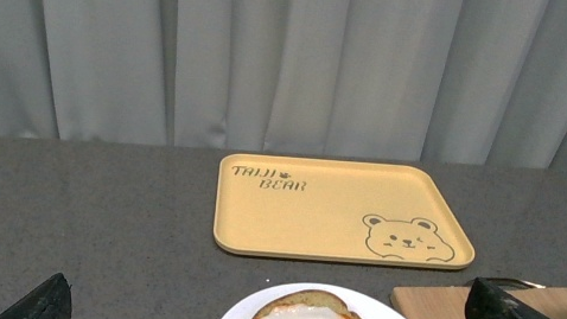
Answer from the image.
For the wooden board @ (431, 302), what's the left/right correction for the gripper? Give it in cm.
Approximately 20.4 cm to the right.
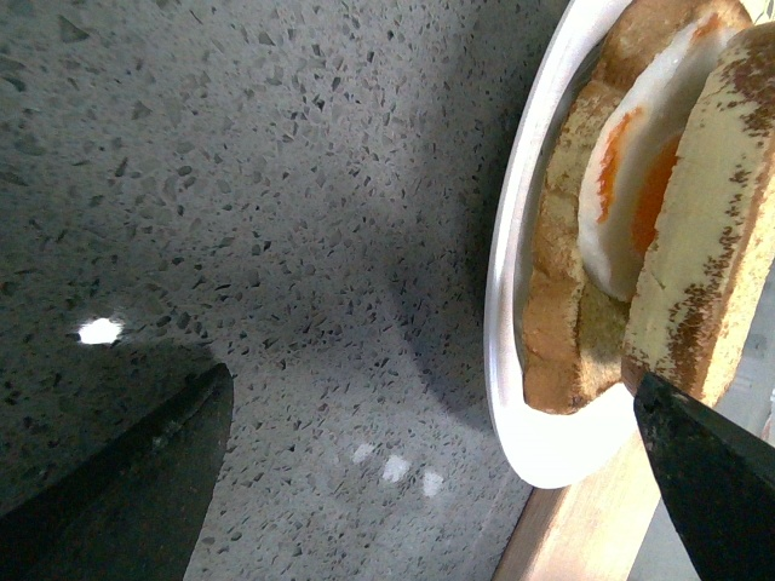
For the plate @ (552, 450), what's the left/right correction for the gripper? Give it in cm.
Approximately 5.2 cm to the right.
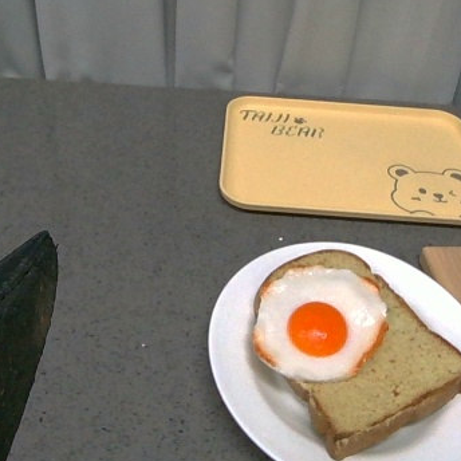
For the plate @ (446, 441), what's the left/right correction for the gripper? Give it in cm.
Approximately 12.8 cm to the right.
